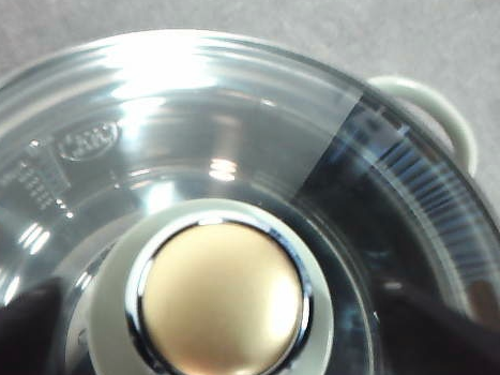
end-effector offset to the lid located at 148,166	left: 0.03 meters; up: 0.01 meters; forward: 0.09 meters
